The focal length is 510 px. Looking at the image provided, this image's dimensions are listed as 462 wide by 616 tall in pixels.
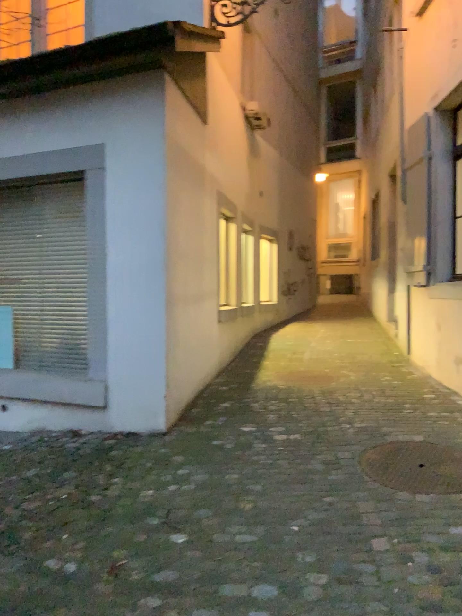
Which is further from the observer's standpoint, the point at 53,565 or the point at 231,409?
the point at 231,409

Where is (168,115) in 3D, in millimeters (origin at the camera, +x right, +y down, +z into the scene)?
(-505, -1523, 4199)

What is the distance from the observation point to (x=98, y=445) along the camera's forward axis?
374cm

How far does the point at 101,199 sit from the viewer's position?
13.4ft

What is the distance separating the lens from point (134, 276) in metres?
3.92

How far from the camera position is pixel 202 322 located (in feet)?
15.6

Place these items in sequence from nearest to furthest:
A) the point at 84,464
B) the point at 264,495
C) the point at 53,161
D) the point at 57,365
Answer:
1. the point at 264,495
2. the point at 84,464
3. the point at 53,161
4. the point at 57,365

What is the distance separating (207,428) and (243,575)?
1778mm

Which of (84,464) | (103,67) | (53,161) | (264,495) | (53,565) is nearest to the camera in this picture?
(53,565)

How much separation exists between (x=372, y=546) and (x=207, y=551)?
760 millimetres

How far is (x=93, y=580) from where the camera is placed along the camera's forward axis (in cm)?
219

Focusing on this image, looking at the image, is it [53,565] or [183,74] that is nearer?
[53,565]

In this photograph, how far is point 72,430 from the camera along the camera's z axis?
4160mm

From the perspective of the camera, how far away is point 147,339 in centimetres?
387

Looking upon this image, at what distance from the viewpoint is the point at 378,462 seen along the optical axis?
126 inches

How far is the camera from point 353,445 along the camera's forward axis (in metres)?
3.46

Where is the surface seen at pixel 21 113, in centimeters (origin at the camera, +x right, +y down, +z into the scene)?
(-173, -156, 426)

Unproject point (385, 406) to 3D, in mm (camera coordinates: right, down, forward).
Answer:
(1277, 868, 4219)

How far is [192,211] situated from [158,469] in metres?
2.29

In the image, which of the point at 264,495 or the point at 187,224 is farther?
the point at 187,224

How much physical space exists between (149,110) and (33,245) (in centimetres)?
163

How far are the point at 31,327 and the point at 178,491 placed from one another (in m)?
2.39

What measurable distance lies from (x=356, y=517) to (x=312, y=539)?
0.30 m
